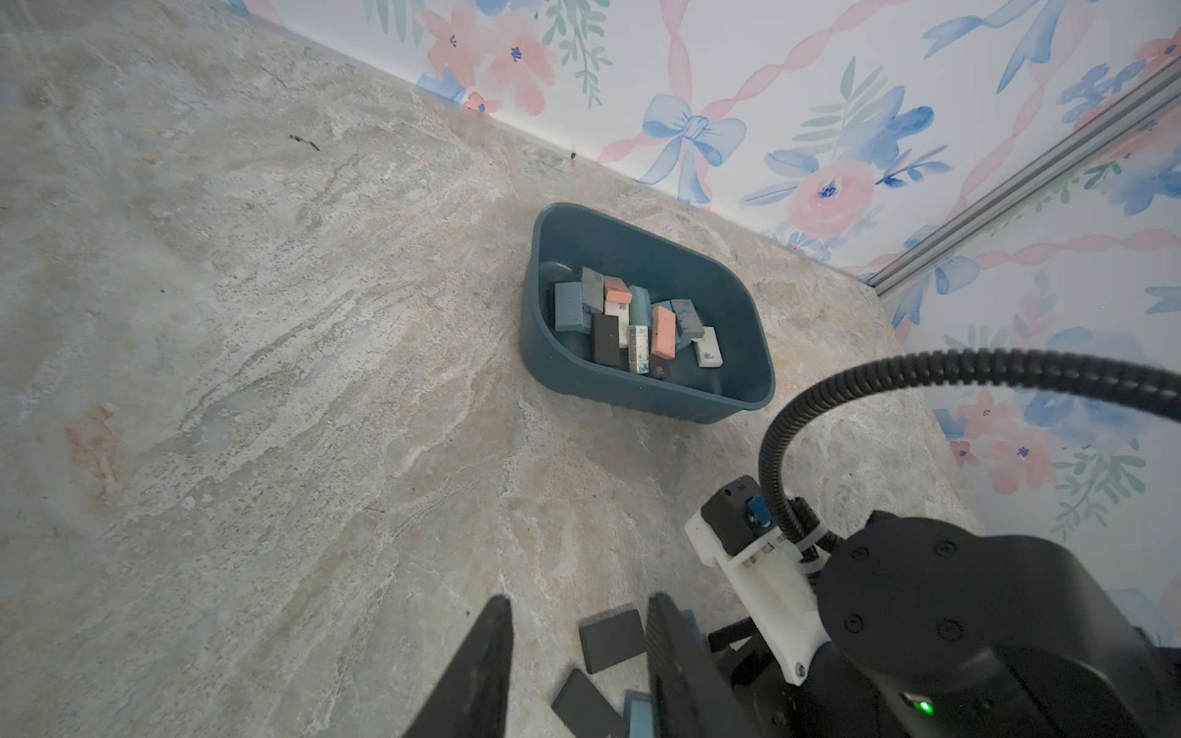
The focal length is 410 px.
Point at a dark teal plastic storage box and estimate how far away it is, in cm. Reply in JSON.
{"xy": [580, 239], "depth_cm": 39.7}
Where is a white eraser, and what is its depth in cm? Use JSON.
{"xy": [707, 344], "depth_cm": 45.0}
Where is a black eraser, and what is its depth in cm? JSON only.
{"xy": [612, 639], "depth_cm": 27.5}
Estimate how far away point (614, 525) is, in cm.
32.3
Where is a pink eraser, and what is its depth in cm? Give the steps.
Pixel: (662, 316)
Edge pixels: (662, 357), (665, 308)
Span in pixels = sqrt((665 - 662)^2 + (357 - 308)^2) = 49 px
Actual span: about 4.6 cm
Depth = focal length * actual span / span in pixels = 410 * 4.6 / 49 = 38.5 cm
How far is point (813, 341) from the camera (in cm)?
58.4
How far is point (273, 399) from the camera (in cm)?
25.9
